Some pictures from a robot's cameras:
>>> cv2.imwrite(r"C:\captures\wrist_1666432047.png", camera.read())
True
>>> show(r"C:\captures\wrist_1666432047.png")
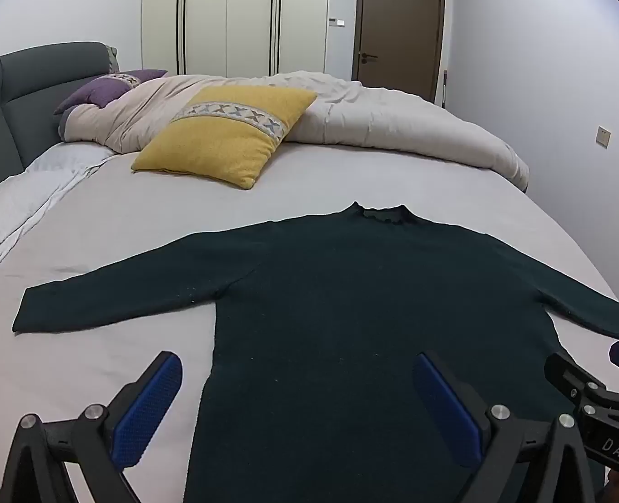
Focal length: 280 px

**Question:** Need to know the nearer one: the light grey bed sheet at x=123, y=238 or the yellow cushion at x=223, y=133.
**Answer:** The light grey bed sheet.

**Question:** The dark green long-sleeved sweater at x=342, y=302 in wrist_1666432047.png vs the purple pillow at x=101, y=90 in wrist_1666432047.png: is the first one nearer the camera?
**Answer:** Yes.

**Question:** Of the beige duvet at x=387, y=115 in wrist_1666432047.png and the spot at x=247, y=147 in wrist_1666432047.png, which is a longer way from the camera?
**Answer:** The beige duvet at x=387, y=115 in wrist_1666432047.png.

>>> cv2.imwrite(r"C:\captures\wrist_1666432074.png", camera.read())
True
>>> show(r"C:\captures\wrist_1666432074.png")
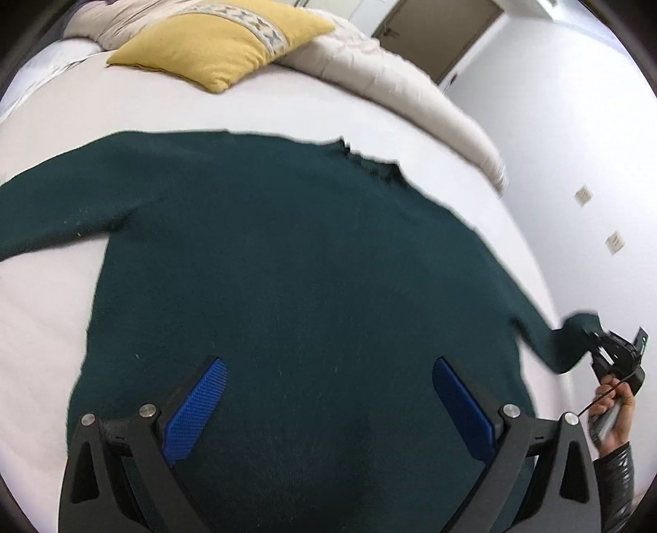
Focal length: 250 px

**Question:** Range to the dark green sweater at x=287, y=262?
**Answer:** 7.2 inches.

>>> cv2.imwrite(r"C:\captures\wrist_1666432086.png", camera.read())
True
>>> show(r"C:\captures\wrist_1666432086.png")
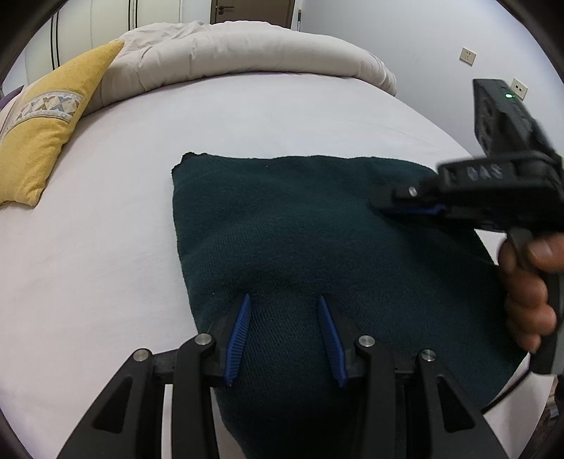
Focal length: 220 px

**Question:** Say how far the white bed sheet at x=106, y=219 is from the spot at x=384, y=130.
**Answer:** 15.7 inches.

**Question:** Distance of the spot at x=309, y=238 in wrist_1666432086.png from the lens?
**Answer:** 5.7 inches.

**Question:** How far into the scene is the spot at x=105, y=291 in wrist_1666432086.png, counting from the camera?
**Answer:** 4.8 inches.

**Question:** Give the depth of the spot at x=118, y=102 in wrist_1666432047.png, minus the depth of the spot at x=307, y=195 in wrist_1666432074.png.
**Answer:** 20.6 inches.

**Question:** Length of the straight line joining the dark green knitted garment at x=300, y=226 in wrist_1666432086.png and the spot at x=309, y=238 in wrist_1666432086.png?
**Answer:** 0.4 inches.

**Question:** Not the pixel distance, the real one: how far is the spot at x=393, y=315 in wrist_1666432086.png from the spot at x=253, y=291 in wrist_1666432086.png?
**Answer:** 3.8 inches.

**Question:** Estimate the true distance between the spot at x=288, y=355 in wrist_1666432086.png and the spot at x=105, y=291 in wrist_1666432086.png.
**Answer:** 5.5 inches.

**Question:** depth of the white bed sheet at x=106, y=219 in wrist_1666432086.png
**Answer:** 6.2 inches.

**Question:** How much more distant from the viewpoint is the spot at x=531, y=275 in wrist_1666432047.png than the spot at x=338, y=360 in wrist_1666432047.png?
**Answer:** 4.1 inches.

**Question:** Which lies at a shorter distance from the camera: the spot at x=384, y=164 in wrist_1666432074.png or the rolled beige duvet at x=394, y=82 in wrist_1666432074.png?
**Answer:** The spot at x=384, y=164 in wrist_1666432074.png.

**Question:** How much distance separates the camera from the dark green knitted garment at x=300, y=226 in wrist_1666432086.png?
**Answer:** 5.9 inches.

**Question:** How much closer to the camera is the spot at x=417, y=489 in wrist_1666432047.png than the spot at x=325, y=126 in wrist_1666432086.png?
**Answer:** 4.9 inches.

